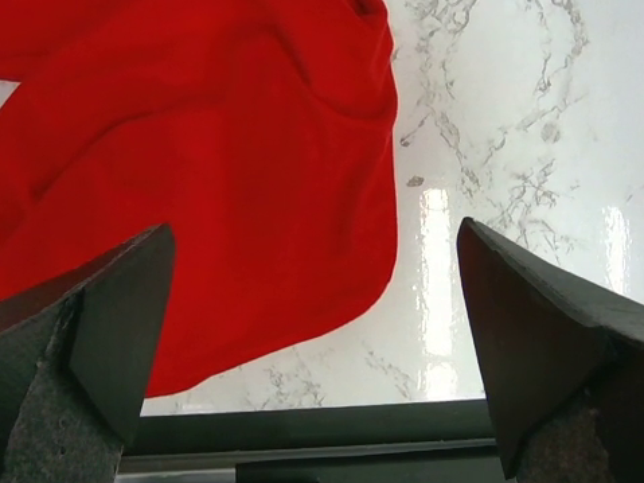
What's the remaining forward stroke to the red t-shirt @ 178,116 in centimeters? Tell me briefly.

Roughly 11.4 cm.

